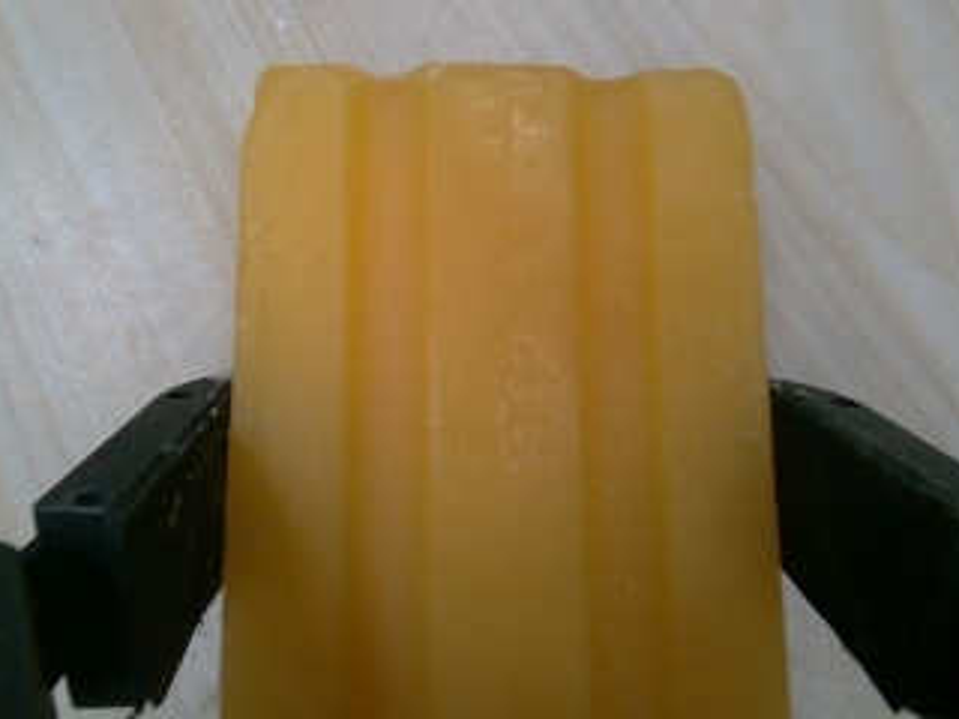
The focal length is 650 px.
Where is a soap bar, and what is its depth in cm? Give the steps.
Pixel: (504, 405)
Endpoints: (232, 392), (765, 392)
Apparent size = 765 − 232 = 533 px
Actual size ≈ 6.3 cm
Depth = focal length × actual size / apparent size = 650 × 6.3 / 533 = 7.7 cm
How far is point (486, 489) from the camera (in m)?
0.073
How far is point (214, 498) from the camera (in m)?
0.079
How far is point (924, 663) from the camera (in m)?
0.064
